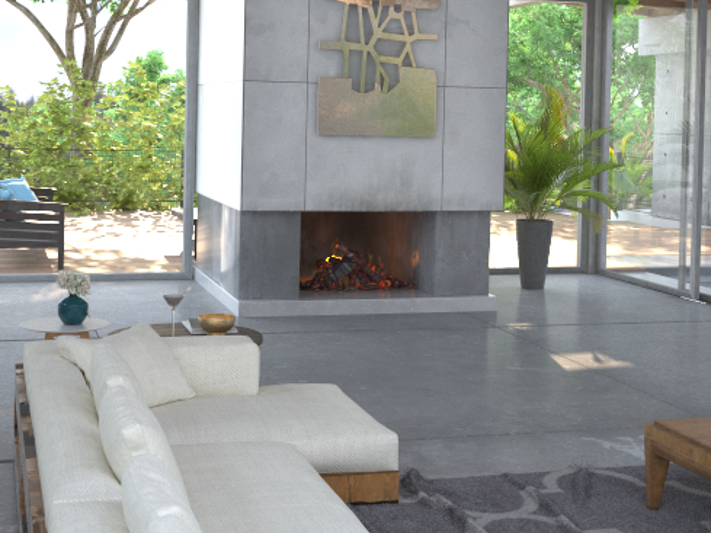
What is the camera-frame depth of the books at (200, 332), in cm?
624.9
